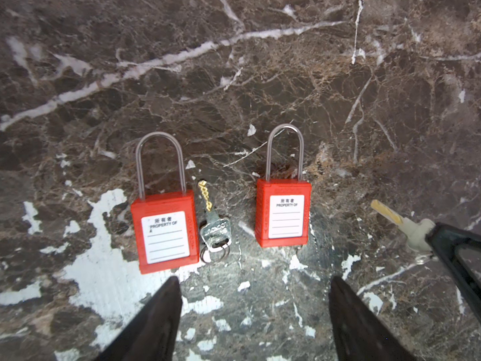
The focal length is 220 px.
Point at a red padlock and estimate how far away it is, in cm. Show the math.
Position in the image: (165, 226)
Endpoints: (131, 205), (193, 196)
Size in the image = √((193 - 131)² + (205 - 196)²) = 63 px
Physical size ≈ 3.8 cm
Depth = focal length × physical size / size in the image = 220 × 3.8 / 63 = 13.3 cm
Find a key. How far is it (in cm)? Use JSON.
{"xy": [216, 230], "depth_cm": 17.2}
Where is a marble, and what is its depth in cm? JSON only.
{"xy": [417, 64], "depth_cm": 20.5}
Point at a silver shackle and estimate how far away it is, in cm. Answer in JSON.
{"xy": [156, 133], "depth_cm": 14.8}
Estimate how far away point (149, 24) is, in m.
0.15
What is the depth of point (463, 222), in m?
0.24
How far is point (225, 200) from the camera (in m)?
0.17
